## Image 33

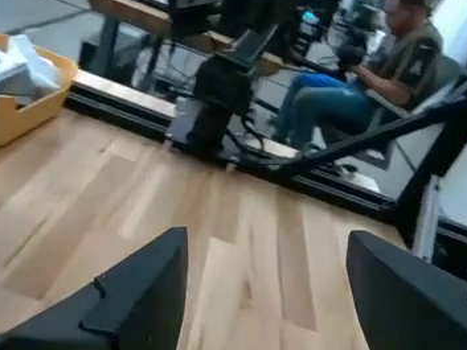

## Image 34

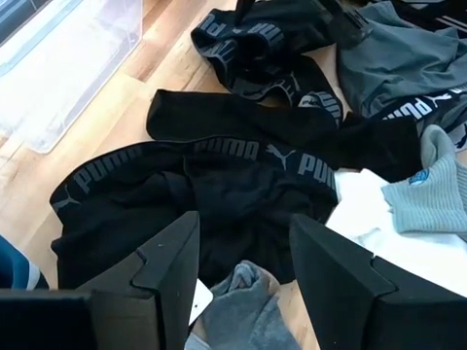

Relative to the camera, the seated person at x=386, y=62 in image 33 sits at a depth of 243.7 centimeters.
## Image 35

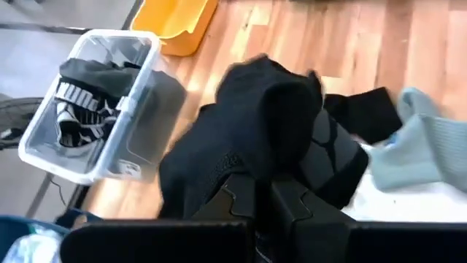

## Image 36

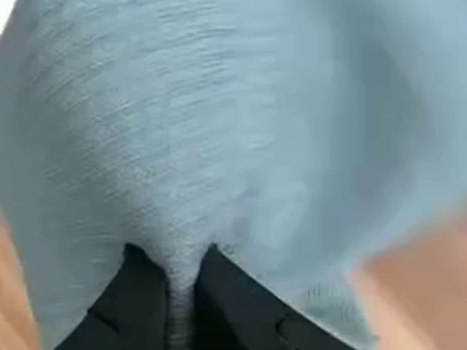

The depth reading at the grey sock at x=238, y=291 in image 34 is 29.0 centimeters.
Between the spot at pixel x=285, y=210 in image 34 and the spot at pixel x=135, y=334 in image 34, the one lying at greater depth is the spot at pixel x=285, y=210 in image 34.
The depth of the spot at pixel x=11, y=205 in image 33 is 45.5 centimeters.
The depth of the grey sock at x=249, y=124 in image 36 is 12.0 centimeters.
